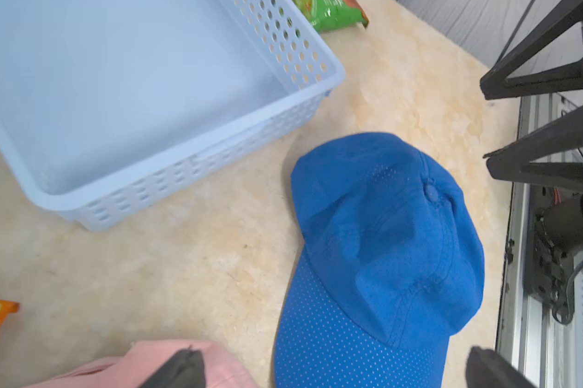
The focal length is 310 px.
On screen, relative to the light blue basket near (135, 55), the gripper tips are lower.
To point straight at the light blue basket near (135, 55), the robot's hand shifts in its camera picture up.
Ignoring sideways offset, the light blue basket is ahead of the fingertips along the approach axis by 26 cm.
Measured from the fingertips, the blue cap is 16 cm away.
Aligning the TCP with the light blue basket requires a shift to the left.
